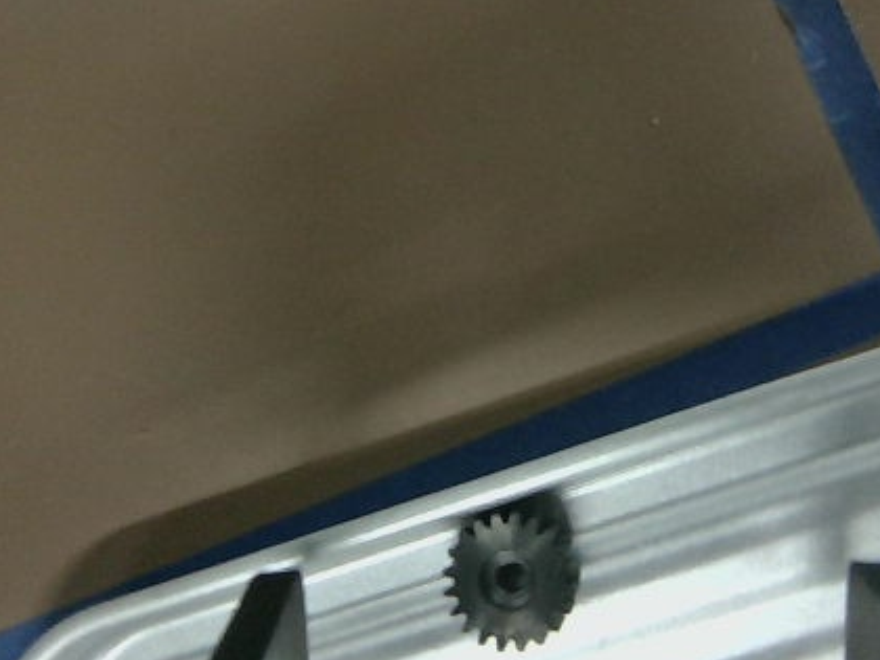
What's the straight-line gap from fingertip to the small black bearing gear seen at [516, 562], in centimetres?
1.1 centimetres
